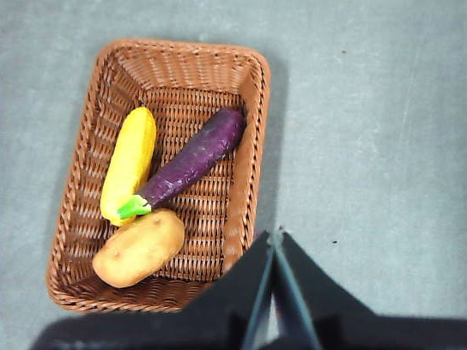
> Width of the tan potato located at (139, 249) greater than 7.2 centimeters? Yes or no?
No.
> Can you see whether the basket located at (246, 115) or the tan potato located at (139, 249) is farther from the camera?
basket
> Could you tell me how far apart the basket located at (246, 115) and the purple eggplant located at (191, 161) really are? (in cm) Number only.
8.8
